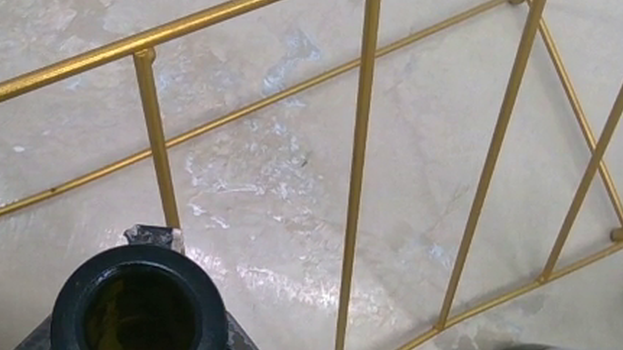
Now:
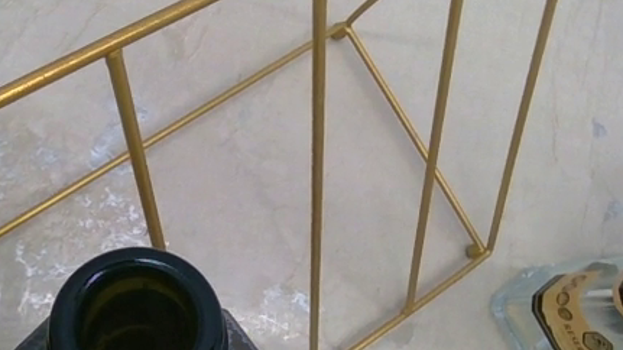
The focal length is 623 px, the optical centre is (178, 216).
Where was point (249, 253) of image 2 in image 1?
[395, 200]
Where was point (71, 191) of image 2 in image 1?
[242, 114]
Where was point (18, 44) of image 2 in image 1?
out of view
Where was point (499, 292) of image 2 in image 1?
out of view
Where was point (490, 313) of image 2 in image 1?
out of view
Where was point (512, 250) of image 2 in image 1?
out of view
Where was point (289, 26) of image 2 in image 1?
out of view
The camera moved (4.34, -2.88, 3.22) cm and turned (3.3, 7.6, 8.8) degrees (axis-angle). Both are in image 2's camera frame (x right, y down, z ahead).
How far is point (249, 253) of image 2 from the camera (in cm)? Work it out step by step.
Same point in image 1: (395, 200)
Lens distortion: small
Without the rotation = (395, 200) rotated by (-3.3, -7.6, -8.8) degrees = (304, 210)
Shift in x = 304 - 249 = 55 px
Pixels from centre = 304 - 178 = 126 px
Depth = (focal length · move right - pixels from centre · move ahead) / shift = (623 · 4.34 - 126 · 3.22) / 55 = (2703.82 - 405.72) / 55 = 2298.1 / 55 = 41.8 cm
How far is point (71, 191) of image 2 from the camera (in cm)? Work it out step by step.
Same point in image 1: (242, 114)
Lens distortion: small
Without the rotation = (242, 114) rotated by (-3.3, -7.6, -8.8) degrees = (146, 149)
Shift in x = 146 - 71 = 75 px
Pixels from centre = 146 - 178 = -32 px
Depth = (focal length · move right - pixels from centre · move ahead) / shift = (623 · 4.34 - (-32) · 3.22) / 75 = (2703.82 - (-103.04)) / 75 = 2806.86 / 75 = 37.4 cm
